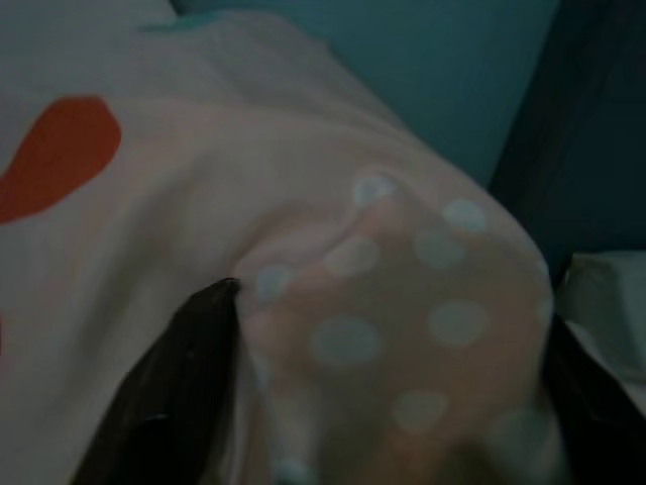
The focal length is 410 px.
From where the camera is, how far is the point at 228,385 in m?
0.087

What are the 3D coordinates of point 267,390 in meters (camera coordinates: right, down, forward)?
(-0.011, 0.029, 0.079)

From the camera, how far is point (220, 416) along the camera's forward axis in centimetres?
8.5

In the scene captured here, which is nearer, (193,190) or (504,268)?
(504,268)

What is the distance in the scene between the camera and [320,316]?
81 mm

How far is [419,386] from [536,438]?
22 mm

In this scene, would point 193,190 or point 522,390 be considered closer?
point 522,390

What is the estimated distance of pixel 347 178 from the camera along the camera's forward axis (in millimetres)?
108

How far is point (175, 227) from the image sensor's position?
4.30 inches

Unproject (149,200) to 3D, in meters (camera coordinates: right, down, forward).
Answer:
(-0.047, -0.010, 0.110)

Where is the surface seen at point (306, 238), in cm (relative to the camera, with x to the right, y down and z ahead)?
(-0.4, 0.0, 9.5)

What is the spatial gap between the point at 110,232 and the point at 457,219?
0.286 feet

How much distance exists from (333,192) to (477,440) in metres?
0.064

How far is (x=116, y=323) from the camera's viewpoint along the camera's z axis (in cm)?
9.8

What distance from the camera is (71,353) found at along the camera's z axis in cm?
9.3

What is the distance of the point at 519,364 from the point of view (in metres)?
0.074

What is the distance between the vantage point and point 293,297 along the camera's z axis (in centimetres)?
8.5

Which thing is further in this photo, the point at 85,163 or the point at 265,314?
the point at 85,163

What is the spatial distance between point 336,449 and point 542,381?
40 millimetres

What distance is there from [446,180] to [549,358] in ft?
0.142

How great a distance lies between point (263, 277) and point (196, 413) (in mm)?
31
